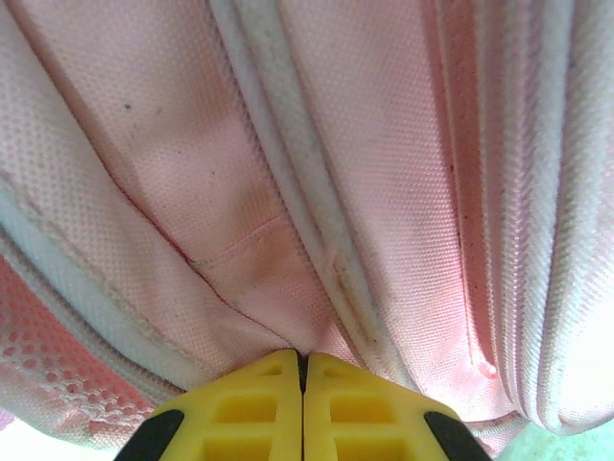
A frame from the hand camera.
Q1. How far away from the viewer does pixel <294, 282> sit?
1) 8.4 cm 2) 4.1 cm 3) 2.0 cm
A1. 1) 8.4 cm

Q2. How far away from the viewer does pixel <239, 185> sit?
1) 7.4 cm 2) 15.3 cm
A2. 1) 7.4 cm

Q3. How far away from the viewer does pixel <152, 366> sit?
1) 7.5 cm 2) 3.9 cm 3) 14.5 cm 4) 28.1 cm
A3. 1) 7.5 cm

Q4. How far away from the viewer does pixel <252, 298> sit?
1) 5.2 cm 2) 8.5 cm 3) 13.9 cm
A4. 2) 8.5 cm

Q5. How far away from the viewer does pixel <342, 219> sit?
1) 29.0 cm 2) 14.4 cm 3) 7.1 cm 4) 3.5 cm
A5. 3) 7.1 cm

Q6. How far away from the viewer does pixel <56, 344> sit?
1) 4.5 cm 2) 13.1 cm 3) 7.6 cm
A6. 3) 7.6 cm

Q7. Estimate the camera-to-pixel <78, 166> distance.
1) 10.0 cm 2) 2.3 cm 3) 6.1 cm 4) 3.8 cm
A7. 3) 6.1 cm

